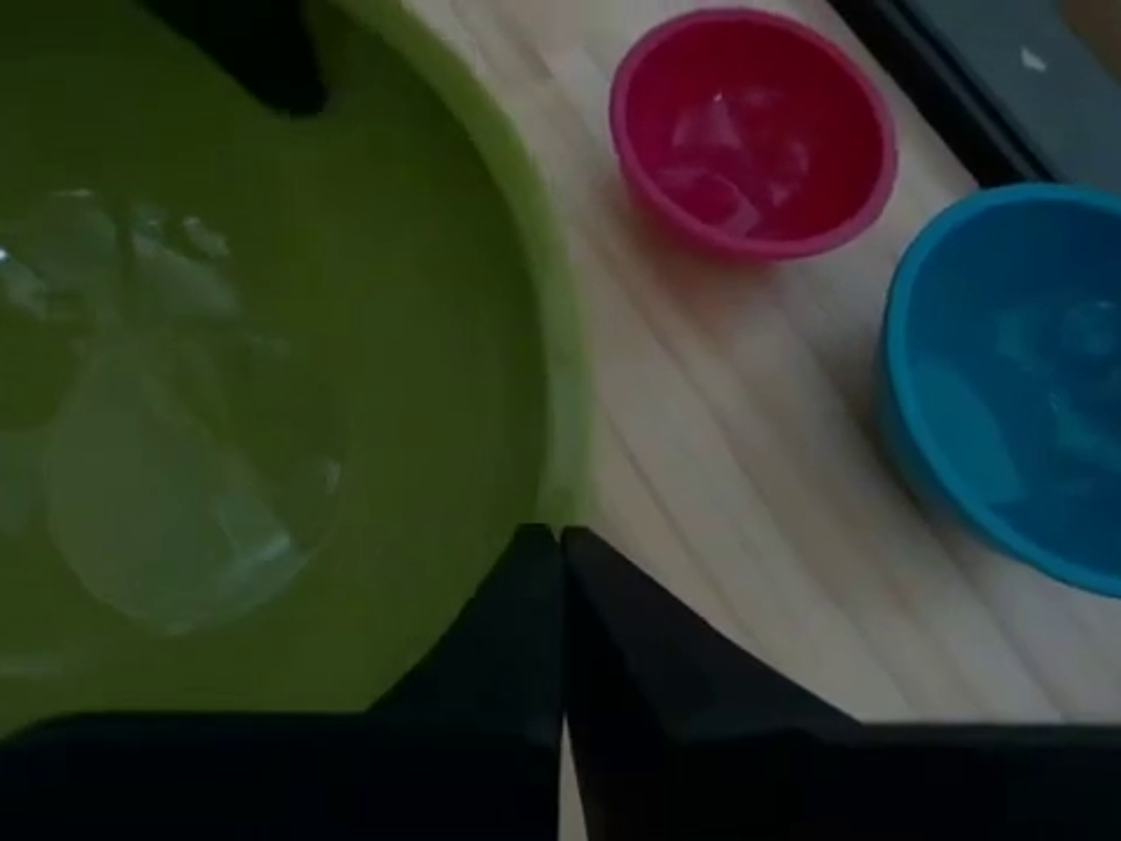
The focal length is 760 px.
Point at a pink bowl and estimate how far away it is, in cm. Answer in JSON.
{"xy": [753, 136], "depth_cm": 33.9}
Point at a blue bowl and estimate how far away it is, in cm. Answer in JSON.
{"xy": [1054, 304], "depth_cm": 31.0}
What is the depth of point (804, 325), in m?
0.336
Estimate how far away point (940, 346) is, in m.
0.324
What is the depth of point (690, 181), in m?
0.342
